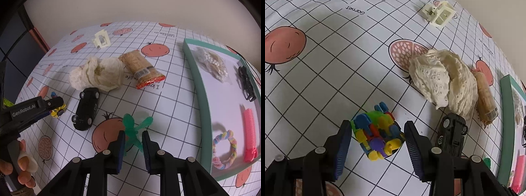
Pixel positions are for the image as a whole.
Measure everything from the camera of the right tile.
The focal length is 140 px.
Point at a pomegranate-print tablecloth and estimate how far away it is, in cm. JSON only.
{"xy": [309, 73], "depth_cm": 13.7}
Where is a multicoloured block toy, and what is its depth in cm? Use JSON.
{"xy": [377, 132], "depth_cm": 10.2}
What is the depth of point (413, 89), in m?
0.163
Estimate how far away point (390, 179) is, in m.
0.120
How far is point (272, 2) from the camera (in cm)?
15.7
